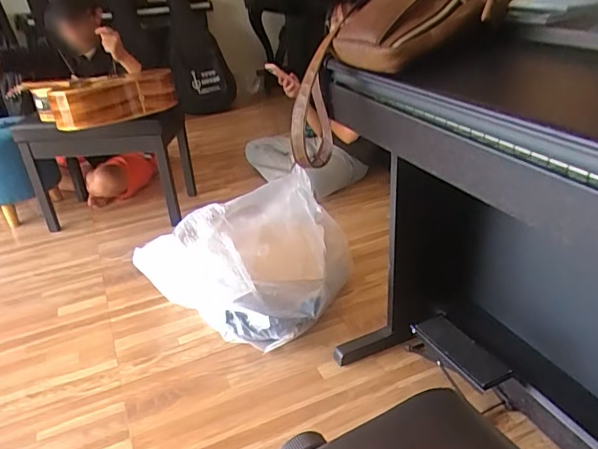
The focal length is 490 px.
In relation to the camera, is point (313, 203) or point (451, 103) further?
point (313, 203)

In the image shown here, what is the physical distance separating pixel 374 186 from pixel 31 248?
153.2cm

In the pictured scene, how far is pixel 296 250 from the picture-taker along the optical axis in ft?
4.79

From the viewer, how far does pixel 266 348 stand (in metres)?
1.33

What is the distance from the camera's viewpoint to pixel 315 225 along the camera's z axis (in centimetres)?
162.3

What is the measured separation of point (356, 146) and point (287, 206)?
34.61 inches

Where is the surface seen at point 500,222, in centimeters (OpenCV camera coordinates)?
(43.4, -0.4, 104.3)

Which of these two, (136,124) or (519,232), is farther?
(136,124)

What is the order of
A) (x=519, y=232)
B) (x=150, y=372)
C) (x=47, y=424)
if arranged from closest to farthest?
(x=519, y=232)
(x=47, y=424)
(x=150, y=372)

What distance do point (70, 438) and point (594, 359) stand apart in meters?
1.18

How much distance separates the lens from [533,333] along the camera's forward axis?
1.12 meters

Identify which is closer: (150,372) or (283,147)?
(150,372)

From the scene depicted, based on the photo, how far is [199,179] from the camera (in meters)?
2.57

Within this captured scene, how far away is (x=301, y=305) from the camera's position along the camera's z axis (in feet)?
4.42

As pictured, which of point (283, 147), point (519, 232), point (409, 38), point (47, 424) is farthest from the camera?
point (283, 147)

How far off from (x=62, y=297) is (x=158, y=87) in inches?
31.75

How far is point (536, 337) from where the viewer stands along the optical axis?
1.12 m

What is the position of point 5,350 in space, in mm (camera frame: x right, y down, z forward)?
(-854, 368, 1413)

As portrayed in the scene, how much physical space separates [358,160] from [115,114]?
1.22 m

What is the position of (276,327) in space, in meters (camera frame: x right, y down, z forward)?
(-0.059, 0.268, 1.266)

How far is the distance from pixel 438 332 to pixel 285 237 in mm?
546

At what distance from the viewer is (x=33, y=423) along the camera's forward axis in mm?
1167

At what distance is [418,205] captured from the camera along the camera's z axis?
1.11 metres
